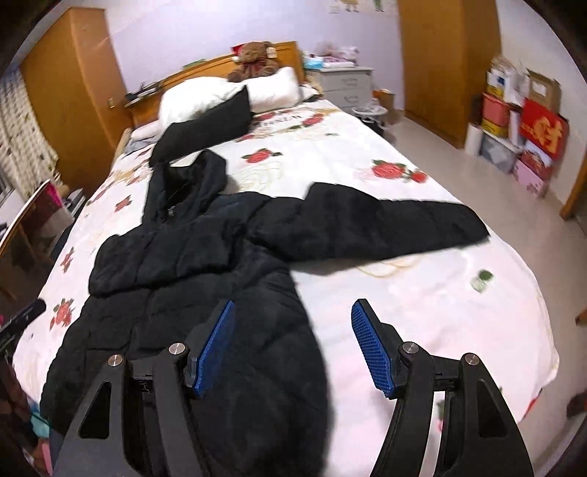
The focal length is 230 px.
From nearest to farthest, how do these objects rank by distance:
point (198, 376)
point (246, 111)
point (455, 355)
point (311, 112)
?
1. point (198, 376)
2. point (455, 355)
3. point (246, 111)
4. point (311, 112)

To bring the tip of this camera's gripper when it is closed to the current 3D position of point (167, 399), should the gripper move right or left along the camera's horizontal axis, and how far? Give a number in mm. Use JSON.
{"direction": "left", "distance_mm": 37}

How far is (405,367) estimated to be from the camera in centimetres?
6.5

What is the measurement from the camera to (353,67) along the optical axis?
1.12 meters

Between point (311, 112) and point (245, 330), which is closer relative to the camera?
point (245, 330)

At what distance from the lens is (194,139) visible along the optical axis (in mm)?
848

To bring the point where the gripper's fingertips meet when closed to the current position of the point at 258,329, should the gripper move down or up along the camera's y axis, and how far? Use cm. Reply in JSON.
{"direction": "down", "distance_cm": 5.1}

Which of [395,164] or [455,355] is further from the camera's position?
[395,164]

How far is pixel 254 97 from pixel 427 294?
47.65 inches

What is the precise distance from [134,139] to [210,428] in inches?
69.80

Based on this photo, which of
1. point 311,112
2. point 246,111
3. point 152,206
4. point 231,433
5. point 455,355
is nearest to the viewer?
point 231,433

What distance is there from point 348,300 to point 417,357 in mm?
220

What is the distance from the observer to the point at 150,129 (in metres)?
1.20

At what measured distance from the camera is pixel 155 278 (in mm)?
333

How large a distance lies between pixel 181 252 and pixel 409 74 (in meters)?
2.29

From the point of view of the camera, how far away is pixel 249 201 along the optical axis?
442 mm

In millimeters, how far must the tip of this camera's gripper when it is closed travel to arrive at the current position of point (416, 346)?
75

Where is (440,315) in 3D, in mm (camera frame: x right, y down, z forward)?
(182, 85, 226)

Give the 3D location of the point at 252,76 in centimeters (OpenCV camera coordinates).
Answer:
(-27.0, -115.3, 120.3)

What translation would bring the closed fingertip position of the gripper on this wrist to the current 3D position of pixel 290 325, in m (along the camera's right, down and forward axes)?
(-0.003, 0.045, 0.093)

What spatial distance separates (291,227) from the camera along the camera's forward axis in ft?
1.09

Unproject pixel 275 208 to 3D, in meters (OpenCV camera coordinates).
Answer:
(-0.030, -0.068, 0.405)

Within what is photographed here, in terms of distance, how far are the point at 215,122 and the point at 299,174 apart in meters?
0.57

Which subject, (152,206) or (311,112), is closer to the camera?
(152,206)

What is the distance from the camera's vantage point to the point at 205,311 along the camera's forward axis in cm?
26.3

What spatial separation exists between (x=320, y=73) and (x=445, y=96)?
3.274 ft

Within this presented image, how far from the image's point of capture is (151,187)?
20.38 inches
